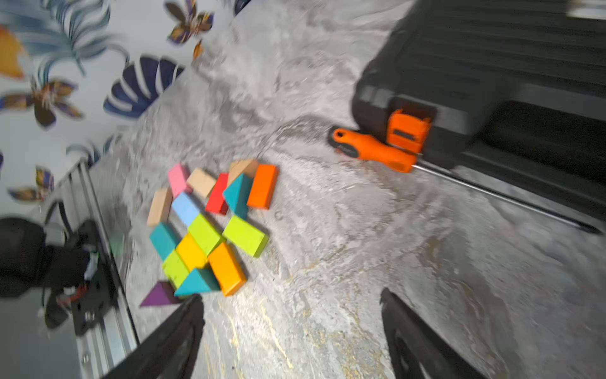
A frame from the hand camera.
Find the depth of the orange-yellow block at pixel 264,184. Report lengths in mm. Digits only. 304
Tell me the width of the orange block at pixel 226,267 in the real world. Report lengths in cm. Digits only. 3.5
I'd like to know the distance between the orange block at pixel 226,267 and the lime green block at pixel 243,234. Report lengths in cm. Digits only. 4.3
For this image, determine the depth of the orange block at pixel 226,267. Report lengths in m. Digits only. 0.272
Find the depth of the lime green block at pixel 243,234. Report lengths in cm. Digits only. 28.3
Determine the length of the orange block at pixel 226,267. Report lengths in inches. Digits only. 2.4
